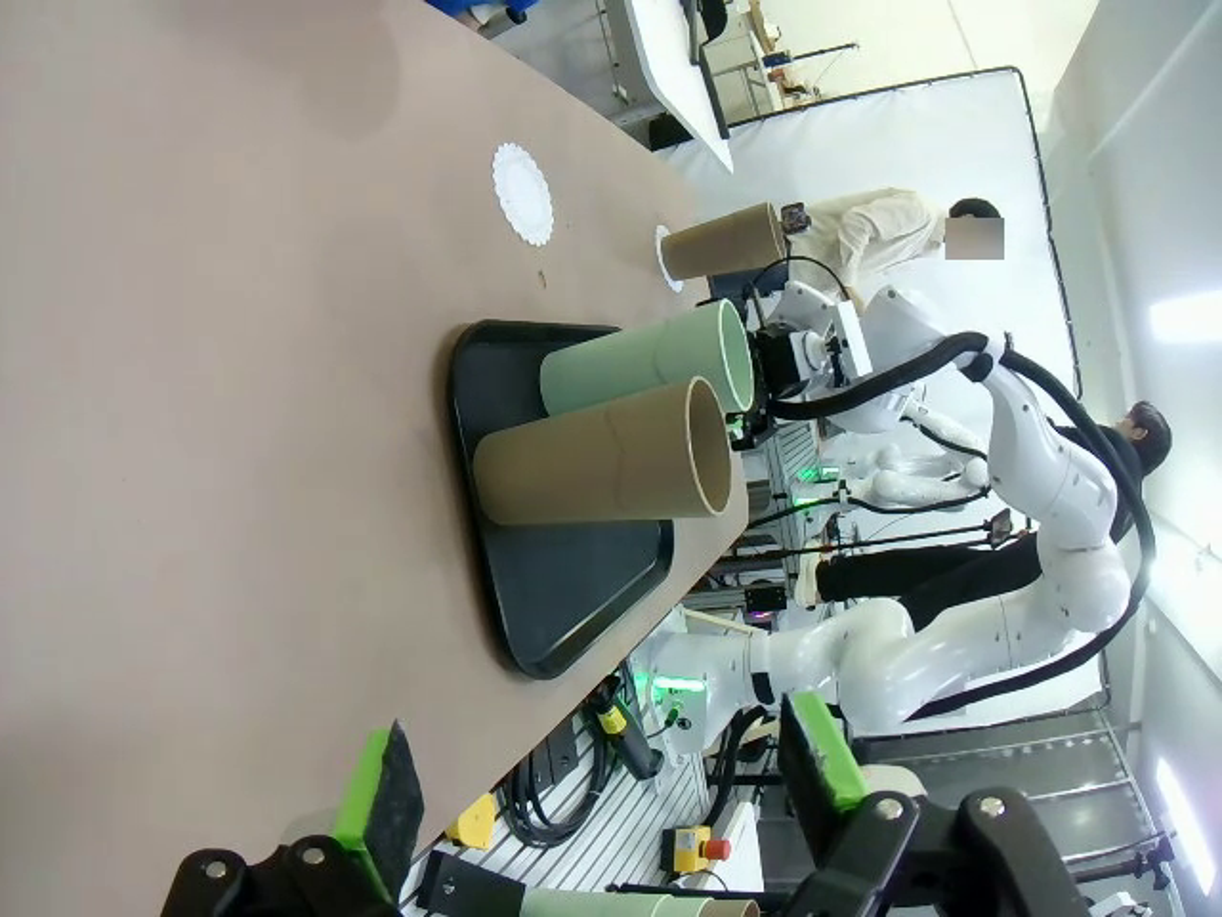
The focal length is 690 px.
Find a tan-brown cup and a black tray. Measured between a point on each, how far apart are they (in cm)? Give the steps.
Tan-brown cup: pixel (638, 457), depth ≈ 39.5 cm
Black tray: pixel (558, 581), depth ≈ 54.3 cm
Offset across the image ≈ 10.9 cm
Depth offset = 54.3 − 39.5 = 14.8 cm
Straight-line distance = √(offset across the image² + depth offset²) = √(10.9² + 14.8²) = 18.4 cm
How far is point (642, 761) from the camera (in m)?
0.866
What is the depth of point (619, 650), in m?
0.635
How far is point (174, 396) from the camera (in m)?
0.262
